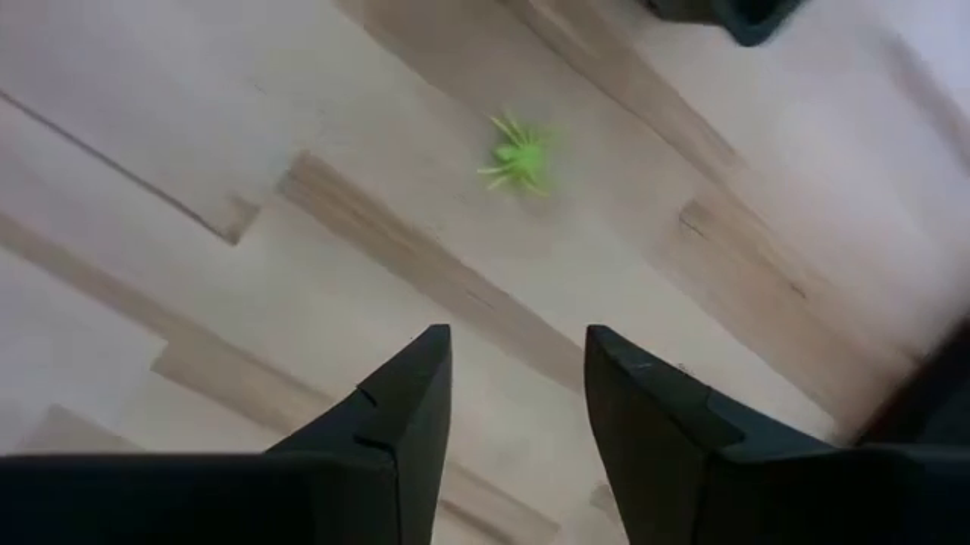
How deep is the tiny yellow-green plastic spider relative to the fingertips, in the gripper's pointing direction? Use a full sentence.
Only counting the approach direction, the tiny yellow-green plastic spider is forward of the fingertip plane by 87 mm.

To point directly at the tiny yellow-green plastic spider, which way does the arm need to shift in the wrist camera view, upward or downward? Use a full sentence.
Judging by the wrist camera, the tool tip reaches alignment with the tiny yellow-green plastic spider by moving up.

